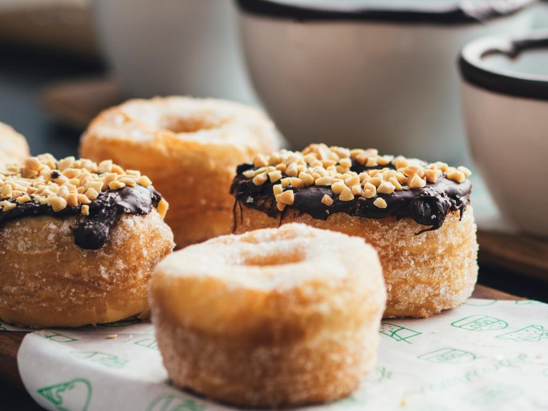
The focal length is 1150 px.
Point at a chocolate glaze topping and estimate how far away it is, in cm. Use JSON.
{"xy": [396, 202], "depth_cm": 41.1}
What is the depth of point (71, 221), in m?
0.41
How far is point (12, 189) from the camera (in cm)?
42.3
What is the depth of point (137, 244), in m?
0.41
